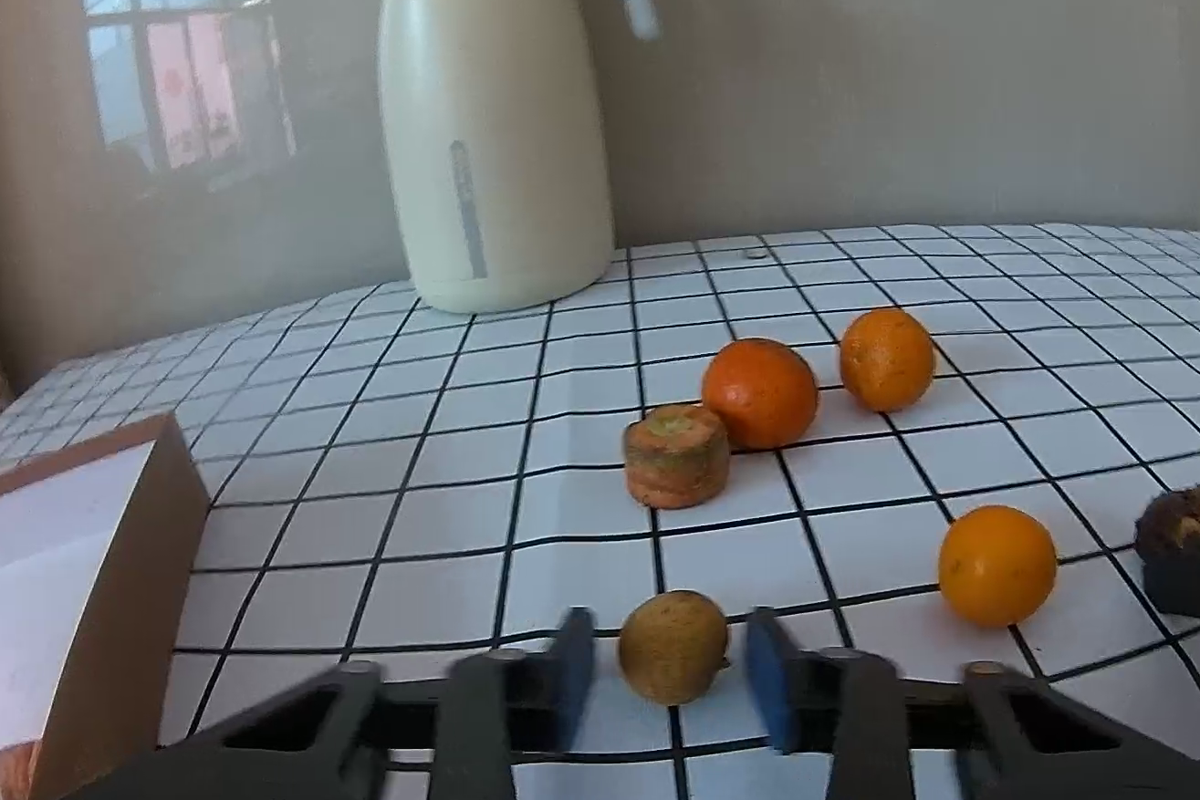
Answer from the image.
### If both were the same real size, which would look bigger in the photo: the small brown round fruit seen at column 674, row 646 or the cream thermos jug?
the small brown round fruit

### Would light from a torch held at the cream thermos jug have to travel left or right across the picture to reach the cut carrot stub?
right

### In the picture, if the cut carrot stub slid a little to the right, would the sideways gap between the cut carrot stub and the cream thermos jug widen?
yes

### In a depth visualization where nearer surfaces are drawn brighter, which would appear darker, the cut carrot stub or the cream thermos jug?
the cream thermos jug

